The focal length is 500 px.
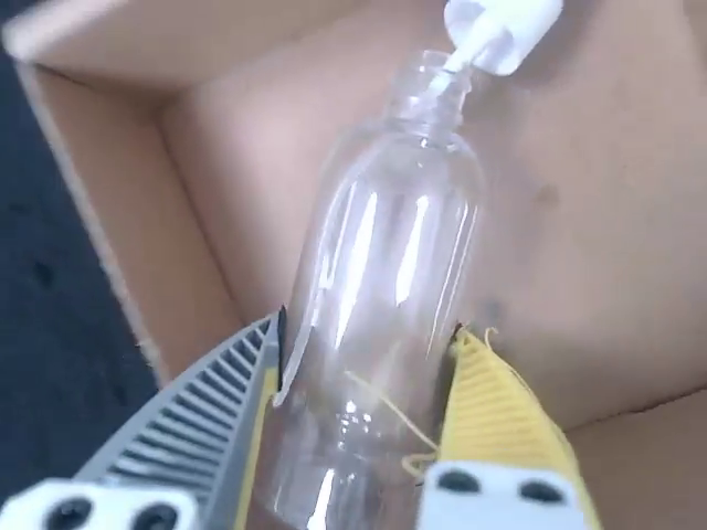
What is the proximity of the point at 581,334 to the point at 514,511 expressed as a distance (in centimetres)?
7.7

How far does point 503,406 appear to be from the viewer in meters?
0.11

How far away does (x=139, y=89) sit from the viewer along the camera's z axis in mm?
144

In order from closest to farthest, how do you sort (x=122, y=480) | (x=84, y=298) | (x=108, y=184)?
(x=122, y=480), (x=108, y=184), (x=84, y=298)

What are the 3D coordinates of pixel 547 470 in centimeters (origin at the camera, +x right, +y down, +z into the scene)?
(3.9, 4.0, 9.5)

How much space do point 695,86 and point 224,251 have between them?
0.460ft

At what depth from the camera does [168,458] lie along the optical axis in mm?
96

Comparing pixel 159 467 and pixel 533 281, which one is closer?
pixel 159 467

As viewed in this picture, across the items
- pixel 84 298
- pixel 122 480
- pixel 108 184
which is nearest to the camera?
pixel 122 480

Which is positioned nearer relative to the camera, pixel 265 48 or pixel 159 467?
pixel 159 467

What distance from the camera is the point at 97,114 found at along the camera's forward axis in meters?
0.13

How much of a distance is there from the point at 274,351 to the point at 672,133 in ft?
0.40

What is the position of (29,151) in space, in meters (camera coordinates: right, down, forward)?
(-0.102, -0.035, 0.165)

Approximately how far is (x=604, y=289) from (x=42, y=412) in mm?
185

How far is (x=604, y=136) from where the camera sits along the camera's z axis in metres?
0.14

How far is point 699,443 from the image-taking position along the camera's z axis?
4.85 inches

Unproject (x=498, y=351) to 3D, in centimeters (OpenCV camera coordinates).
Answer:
(4.6, 2.8, 14.8)

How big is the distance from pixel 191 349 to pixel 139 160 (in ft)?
0.18

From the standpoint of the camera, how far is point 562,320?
144 millimetres

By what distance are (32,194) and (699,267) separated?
0.666 ft

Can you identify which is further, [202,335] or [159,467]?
[202,335]

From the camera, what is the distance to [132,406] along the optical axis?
0.552 ft

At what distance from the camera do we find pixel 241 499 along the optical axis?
98 millimetres
